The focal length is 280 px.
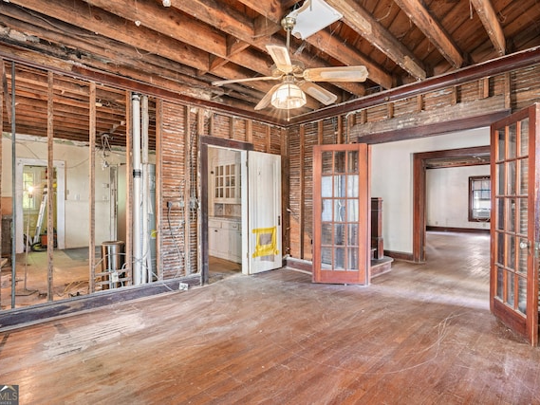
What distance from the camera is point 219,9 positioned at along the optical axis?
8.34 ft

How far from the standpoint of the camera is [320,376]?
82.6 inches

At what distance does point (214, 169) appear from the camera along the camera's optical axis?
265 inches

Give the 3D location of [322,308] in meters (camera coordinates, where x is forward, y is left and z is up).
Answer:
(3.40, -0.62, -1.27)

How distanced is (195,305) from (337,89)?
12.7ft

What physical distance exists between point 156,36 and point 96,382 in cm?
323

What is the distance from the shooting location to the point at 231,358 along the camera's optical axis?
90.5 inches

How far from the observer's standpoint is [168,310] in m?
3.30

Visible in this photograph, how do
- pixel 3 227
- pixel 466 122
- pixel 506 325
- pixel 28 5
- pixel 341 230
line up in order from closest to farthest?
1. pixel 28 5
2. pixel 506 325
3. pixel 466 122
4. pixel 341 230
5. pixel 3 227

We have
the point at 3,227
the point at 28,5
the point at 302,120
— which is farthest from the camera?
the point at 3,227

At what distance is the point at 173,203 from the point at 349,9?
3100mm

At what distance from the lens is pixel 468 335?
9.08 feet

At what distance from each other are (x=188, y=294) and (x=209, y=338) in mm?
1368

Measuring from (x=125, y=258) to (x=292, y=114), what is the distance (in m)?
3.74

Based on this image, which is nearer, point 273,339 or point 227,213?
point 273,339

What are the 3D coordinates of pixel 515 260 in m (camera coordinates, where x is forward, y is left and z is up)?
(2.90, -2.45, -0.58)

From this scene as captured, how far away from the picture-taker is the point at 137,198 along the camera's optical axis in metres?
3.77

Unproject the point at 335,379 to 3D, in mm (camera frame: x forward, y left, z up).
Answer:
(2056, -469, -1280)

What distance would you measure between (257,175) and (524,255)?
359cm

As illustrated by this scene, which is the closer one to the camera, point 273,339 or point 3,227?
point 273,339

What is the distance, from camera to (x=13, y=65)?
114 inches

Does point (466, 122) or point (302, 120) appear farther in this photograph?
point (302, 120)

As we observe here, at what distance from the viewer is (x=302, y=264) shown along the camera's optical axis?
525cm
